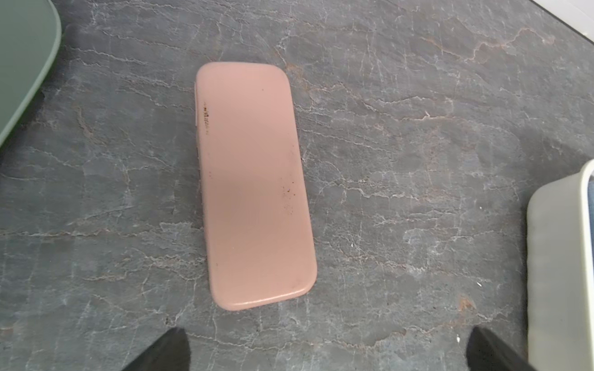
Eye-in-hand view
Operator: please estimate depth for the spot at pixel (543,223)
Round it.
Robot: About 28 centimetres.
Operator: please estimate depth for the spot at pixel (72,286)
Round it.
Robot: About 20 centimetres.
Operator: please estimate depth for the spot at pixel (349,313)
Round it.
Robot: About 24 centimetres.
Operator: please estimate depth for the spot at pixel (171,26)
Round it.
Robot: About 26 centimetres.
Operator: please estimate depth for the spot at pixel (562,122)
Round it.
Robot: About 37 centimetres.
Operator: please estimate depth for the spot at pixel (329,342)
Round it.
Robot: About 23 centimetres.
